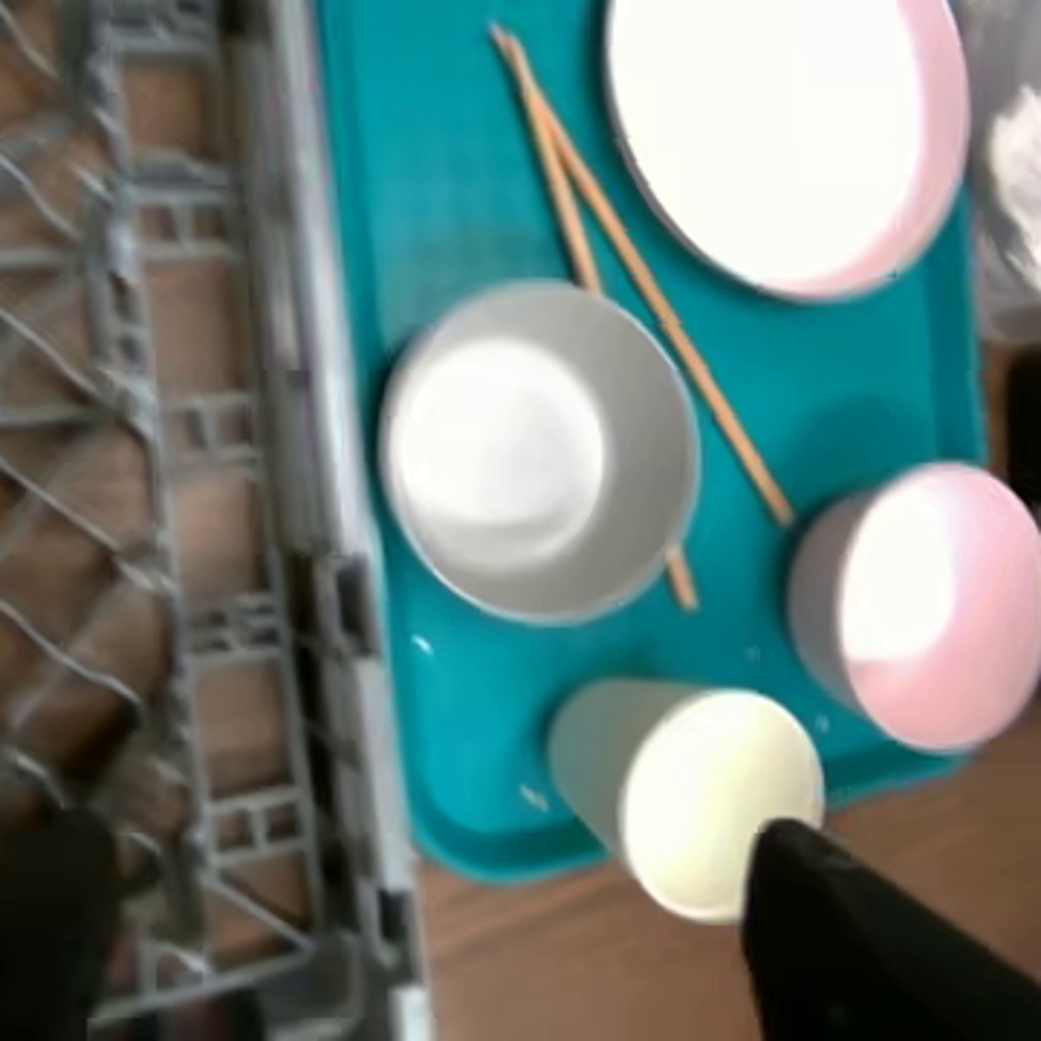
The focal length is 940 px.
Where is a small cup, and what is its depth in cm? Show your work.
Position in the image: (680, 761)
Endpoints: (612, 850), (765, 697)
Apparent span = sqrt((765 - 612)**2 + (850 - 697)**2) = 216 px
Actual span ~ 7.3 cm
Depth = focal length * actual span / apparent span = 940 * 7.3 / 216 = 31.8 cm
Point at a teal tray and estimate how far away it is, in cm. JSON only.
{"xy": [848, 377], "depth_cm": 43.1}
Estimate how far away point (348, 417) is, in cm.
25.6
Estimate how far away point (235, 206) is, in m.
0.324
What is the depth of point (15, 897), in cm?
7.3
